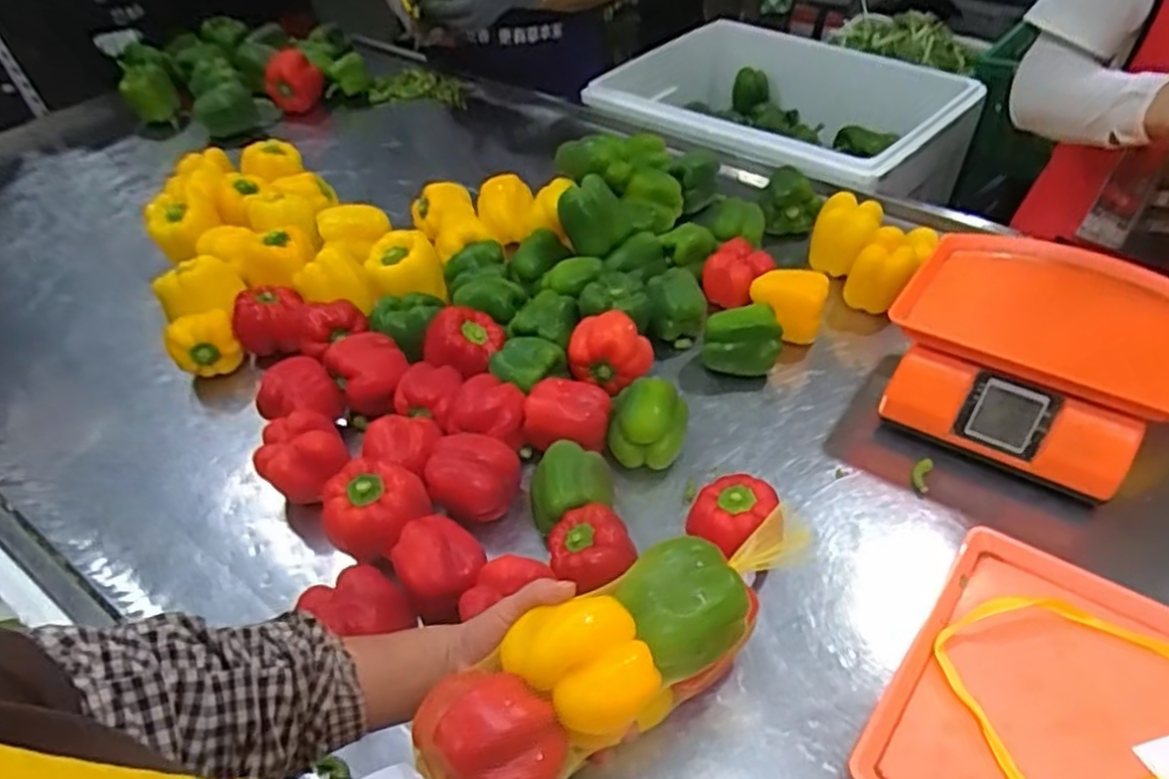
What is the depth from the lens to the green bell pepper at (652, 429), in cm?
76.0
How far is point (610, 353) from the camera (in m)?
0.771
